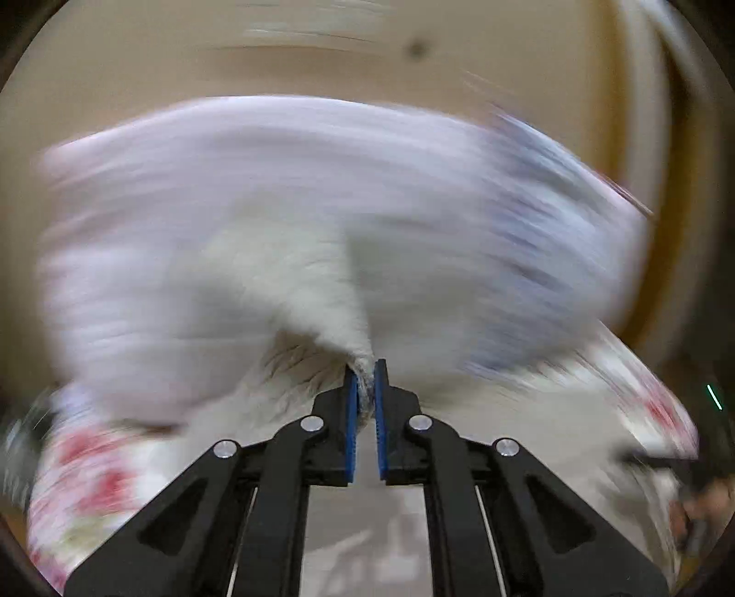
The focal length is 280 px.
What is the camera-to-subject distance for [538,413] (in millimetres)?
317

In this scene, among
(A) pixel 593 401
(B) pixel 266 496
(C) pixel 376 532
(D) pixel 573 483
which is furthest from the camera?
(A) pixel 593 401

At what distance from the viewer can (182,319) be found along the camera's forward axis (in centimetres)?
18.9

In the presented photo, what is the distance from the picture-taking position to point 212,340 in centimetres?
20.3

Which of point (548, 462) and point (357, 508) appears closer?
point (357, 508)

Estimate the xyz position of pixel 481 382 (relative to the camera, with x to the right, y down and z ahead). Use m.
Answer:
(0.157, 0.110, 0.353)

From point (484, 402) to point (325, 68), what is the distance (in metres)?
0.553

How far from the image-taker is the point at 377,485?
0.753ft

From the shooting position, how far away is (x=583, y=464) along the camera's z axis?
0.786 feet

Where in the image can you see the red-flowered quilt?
(97, 473)

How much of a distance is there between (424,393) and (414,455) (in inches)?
10.21

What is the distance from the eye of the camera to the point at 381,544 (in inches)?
6.98

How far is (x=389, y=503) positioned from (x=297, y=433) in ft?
0.689

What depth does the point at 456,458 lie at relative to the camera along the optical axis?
2.44 inches

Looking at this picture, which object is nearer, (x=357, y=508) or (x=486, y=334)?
(x=357, y=508)

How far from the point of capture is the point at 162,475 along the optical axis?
0.624ft

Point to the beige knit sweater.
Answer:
(317, 368)

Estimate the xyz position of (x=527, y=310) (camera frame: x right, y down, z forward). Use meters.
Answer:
(0.202, 0.010, 0.315)

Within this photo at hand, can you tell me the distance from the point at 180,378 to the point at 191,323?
6.4 centimetres
